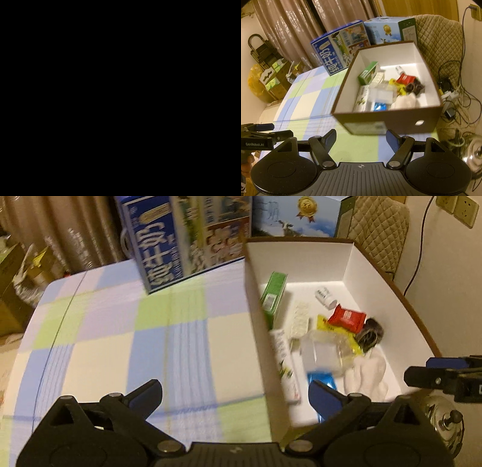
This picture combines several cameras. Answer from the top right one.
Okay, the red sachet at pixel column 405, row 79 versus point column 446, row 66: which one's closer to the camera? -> The red sachet at pixel column 405, row 79
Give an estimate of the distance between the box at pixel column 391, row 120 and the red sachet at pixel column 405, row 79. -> ~20.4 centimetres
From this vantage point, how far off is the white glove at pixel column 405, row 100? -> ~28.7 centimetres
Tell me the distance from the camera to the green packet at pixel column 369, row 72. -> ~42.0 centimetres
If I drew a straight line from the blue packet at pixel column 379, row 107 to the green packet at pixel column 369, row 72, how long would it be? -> ~15.1 centimetres
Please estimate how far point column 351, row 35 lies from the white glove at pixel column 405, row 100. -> ~41.8 centimetres
